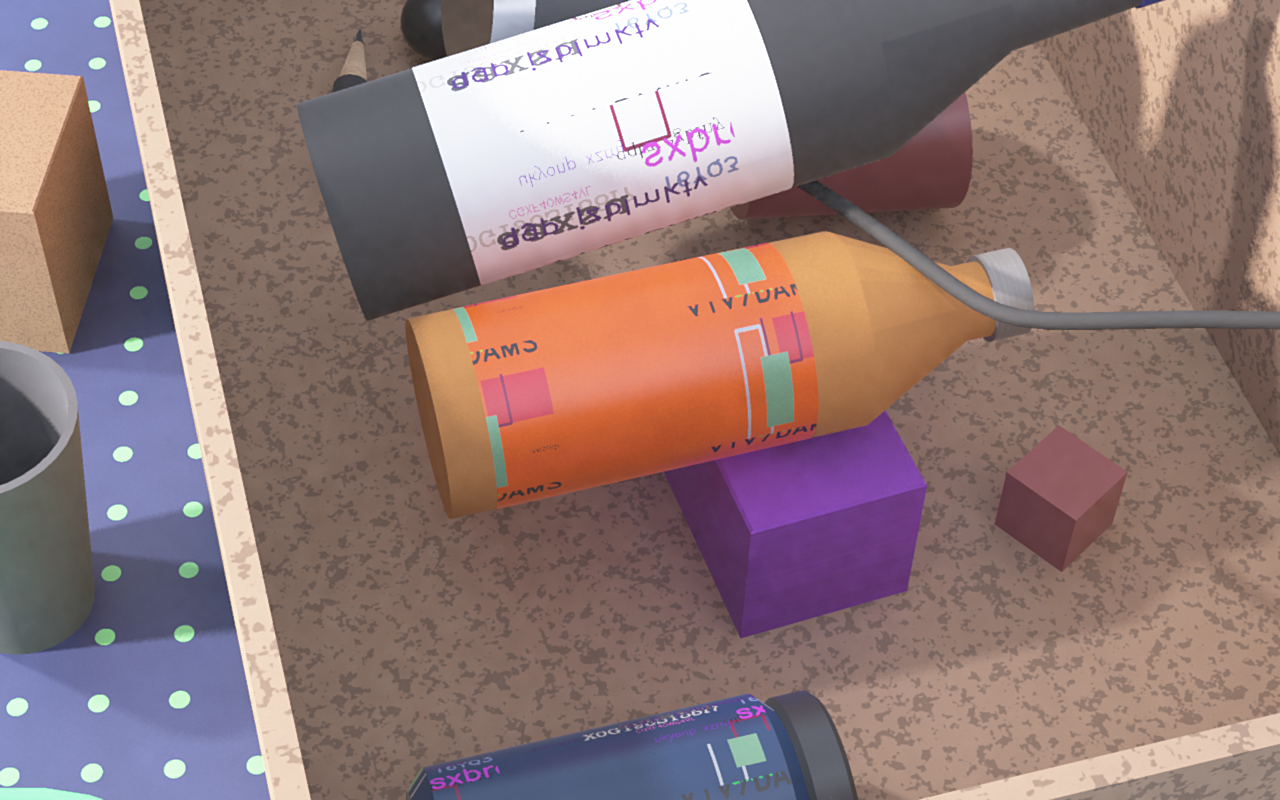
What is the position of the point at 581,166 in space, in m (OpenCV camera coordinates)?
(-0.019, -0.075, 0.738)

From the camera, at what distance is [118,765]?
771 millimetres

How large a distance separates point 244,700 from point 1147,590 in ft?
1.058

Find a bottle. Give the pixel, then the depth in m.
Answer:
[684, 363], 0.729 m

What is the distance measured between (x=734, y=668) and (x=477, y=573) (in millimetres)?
99

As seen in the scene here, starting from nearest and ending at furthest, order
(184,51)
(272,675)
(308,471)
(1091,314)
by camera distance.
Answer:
1. (272,675)
2. (1091,314)
3. (308,471)
4. (184,51)

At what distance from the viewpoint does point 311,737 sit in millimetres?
777

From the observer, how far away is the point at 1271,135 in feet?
2.705

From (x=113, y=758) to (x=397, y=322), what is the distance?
0.214m

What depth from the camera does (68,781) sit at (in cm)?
76.7

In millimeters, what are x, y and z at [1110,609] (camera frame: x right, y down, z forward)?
(168, 75, 819)

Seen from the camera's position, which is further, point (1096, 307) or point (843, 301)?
point (1096, 307)

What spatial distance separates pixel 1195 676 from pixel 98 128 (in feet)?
1.651

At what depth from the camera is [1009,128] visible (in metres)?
0.981

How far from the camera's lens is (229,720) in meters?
0.784

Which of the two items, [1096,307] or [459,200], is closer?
[459,200]

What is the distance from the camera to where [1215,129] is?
86.6 cm

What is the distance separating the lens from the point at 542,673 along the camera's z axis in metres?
0.796
